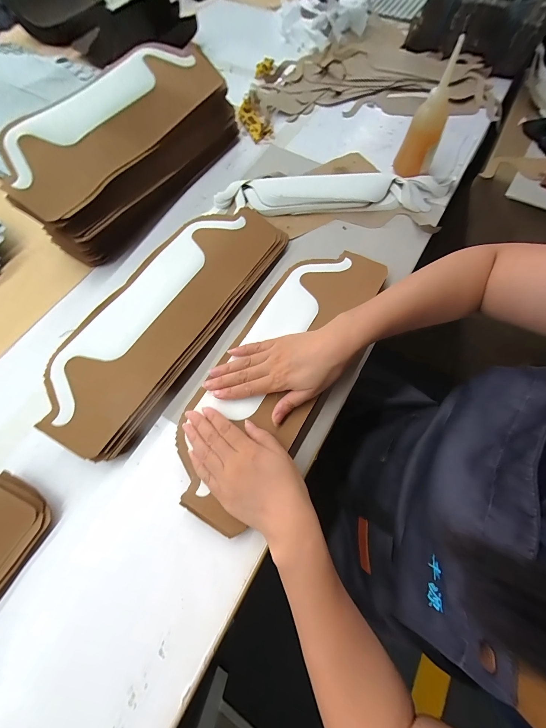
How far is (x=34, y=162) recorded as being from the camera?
1.260 ft

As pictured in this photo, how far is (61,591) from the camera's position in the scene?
298mm

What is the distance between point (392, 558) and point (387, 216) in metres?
0.54

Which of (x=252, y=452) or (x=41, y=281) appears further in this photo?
(x=41, y=281)

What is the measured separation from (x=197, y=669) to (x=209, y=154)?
749 mm

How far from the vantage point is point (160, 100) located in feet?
1.53

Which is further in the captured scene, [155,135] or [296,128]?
[296,128]

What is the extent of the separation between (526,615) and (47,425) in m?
0.45

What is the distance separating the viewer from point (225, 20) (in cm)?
76.6

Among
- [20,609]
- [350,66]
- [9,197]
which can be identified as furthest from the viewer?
[350,66]

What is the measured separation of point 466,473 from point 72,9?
1268 mm

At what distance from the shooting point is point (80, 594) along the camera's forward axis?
0.30 metres

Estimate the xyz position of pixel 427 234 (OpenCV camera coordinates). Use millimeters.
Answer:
(259, -216, 465)

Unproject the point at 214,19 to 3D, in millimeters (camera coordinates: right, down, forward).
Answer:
(-161, -951, 774)

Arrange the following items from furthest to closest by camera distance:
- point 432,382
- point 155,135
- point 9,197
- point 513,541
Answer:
1. point 432,382
2. point 155,135
3. point 9,197
4. point 513,541

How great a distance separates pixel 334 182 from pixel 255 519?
1.853 feet

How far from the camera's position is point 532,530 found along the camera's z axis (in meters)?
0.20

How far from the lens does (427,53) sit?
659mm

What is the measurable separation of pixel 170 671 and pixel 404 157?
81.1 cm

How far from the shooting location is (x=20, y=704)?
260 millimetres

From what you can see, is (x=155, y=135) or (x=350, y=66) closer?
(x=155, y=135)

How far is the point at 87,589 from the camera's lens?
0.30 m

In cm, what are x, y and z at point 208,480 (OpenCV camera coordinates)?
(-7.1, 13.0, 30.5)
